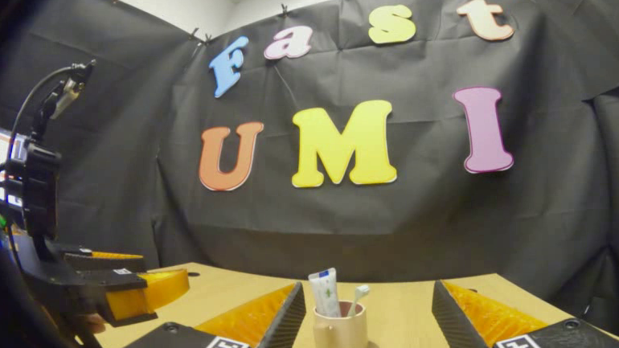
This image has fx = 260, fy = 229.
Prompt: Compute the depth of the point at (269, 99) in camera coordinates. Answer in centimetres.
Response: Maybe 107.0 cm.

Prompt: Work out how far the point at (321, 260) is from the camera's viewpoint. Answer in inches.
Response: The point at (321, 260) sits about 31.5 in away.

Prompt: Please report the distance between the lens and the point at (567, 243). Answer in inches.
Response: Roughly 16.9 in from the viewpoint.

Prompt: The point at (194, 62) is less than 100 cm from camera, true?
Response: no

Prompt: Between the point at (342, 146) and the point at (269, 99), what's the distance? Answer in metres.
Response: My estimate is 0.441 m.

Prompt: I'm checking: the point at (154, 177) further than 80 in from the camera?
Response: no

